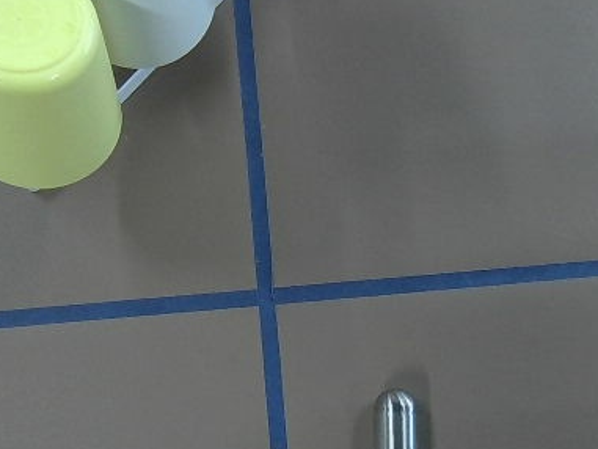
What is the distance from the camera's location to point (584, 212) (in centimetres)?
43.5

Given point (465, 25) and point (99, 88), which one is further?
point (465, 25)

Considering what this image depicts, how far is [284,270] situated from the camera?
1.393 feet

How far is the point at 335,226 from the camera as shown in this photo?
16.91 inches

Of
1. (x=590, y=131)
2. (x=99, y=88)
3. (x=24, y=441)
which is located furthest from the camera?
(x=590, y=131)

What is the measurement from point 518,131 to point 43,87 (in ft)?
0.911

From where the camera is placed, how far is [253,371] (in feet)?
1.362

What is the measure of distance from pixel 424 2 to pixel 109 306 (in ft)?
0.855

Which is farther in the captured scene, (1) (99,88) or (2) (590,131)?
(2) (590,131)

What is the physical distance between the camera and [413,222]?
431mm

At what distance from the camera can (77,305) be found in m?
0.418

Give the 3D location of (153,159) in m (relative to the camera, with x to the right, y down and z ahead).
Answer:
(-0.085, -0.038, 0.433)

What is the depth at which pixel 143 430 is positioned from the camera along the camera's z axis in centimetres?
40.8

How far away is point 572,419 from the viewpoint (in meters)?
0.415

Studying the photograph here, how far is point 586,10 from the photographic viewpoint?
45.4 centimetres

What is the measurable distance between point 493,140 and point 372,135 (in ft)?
0.238

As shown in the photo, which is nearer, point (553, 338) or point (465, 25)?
point (553, 338)

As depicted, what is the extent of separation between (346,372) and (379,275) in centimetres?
6.0

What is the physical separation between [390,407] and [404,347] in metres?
0.037

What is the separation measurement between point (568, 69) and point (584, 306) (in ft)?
0.472

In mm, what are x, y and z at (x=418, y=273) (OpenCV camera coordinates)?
(70, 29, 426)

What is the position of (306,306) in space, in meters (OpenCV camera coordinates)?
(0.005, 0.048, 0.422)

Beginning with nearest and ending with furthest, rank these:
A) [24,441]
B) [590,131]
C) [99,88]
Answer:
1. [99,88]
2. [24,441]
3. [590,131]
